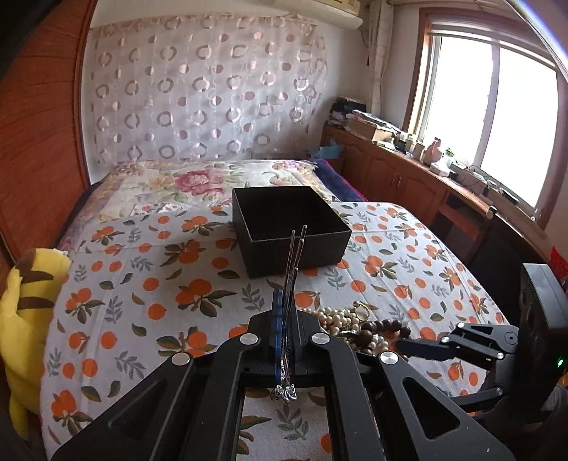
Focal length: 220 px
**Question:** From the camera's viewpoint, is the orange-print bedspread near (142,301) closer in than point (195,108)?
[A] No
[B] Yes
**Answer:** [B] Yes

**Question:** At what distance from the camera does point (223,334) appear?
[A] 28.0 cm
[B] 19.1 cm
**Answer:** [B] 19.1 cm

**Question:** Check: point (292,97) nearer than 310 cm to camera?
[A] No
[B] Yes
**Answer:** [B] Yes

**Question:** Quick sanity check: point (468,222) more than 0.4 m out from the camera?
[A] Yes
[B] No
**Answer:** [A] Yes

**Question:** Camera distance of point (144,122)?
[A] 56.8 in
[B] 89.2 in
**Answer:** [A] 56.8 in

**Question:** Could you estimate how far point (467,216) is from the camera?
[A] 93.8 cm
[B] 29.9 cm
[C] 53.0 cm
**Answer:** [A] 93.8 cm

